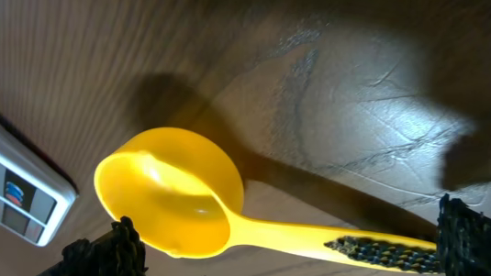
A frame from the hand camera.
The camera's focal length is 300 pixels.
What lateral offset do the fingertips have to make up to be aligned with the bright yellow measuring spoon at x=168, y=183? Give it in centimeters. left by 5.3
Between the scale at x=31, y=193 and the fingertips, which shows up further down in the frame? the fingertips
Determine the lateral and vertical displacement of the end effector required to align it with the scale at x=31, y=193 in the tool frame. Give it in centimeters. left by 18.9; down by 6.5
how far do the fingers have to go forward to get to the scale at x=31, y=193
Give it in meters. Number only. 0.112
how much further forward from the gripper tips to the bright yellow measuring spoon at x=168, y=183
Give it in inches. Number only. 1.9
